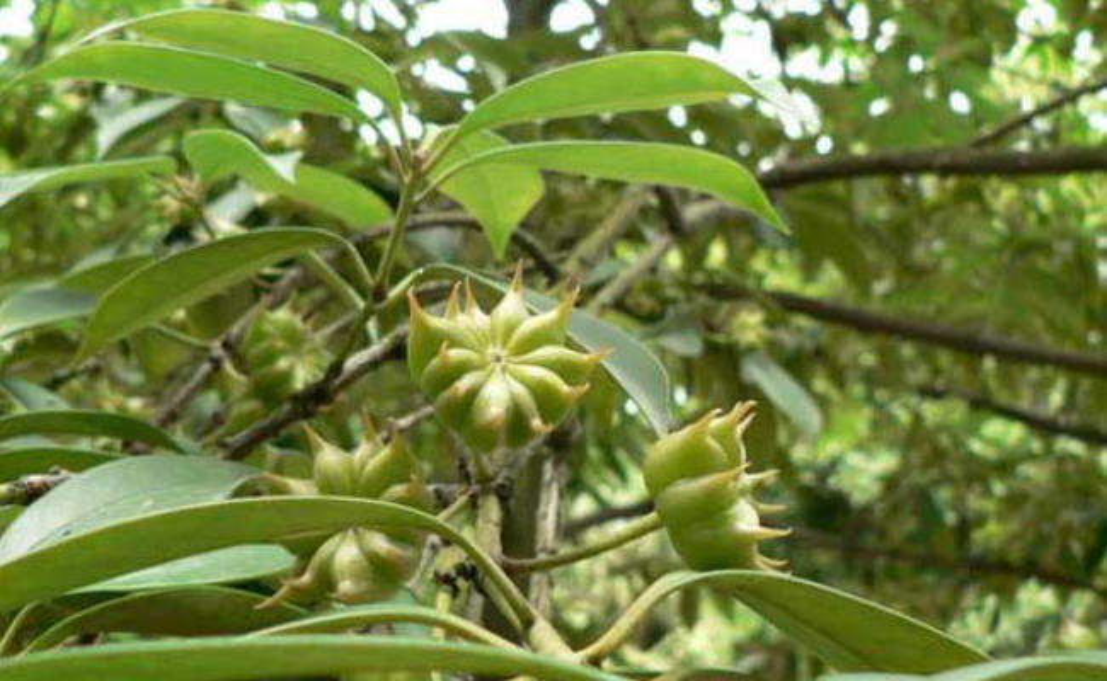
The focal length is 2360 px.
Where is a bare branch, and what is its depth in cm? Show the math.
Location: (315, 395)
Edge pixels: (223, 457), (406, 336)
Apparent size = sqrt((406 - 223)**2 + (457 - 336)**2) = 219 px
True size ~ 4.1 cm
Depth = focal length * true size / apparent size = 2360 * 4.1 / 219 = 44.2 cm
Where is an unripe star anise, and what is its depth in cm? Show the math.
Location: (498, 366)
Edge pixels: (409, 341), (585, 390)
Apparent size = sqrt((585 - 409)**2 + (390 - 341)**2) = 183 px
True size ~ 2.9 cm
Depth = focal length * true size / apparent size = 2360 * 2.9 / 183 = 37.4 cm
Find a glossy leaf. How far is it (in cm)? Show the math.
Location: (826, 622)
Edge pixels: (653, 584), (986, 659)
Apparent size = sqrt((986 - 653)**2 + (659 - 584)**2) = 341 px
True size ~ 4.9 cm
Depth = focal length * true size / apparent size = 2360 * 4.9 / 341 = 33.9 cm
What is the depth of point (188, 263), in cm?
42.5
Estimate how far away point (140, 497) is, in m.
0.367
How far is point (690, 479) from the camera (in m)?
0.358
